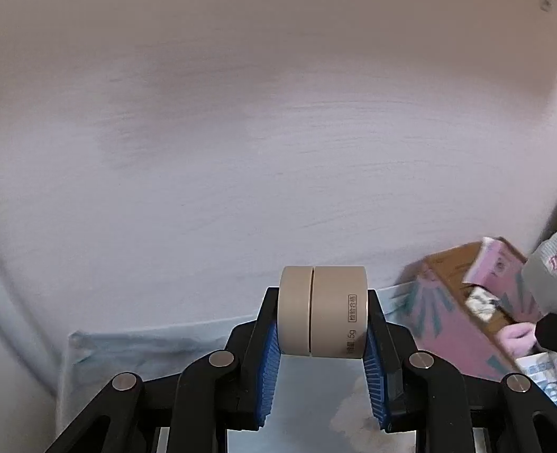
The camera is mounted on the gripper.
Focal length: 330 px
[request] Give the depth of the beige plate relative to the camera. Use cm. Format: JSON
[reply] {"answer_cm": null}
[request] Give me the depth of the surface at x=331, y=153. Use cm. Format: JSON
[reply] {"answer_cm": 28.9}
